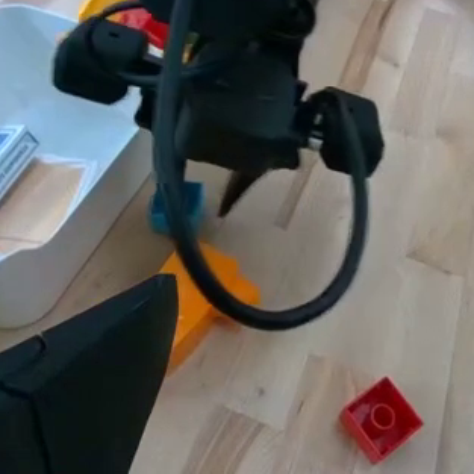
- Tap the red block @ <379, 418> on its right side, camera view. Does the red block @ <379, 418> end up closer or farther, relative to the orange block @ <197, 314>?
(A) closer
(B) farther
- A
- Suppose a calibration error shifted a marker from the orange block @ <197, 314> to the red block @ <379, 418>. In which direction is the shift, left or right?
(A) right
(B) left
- A
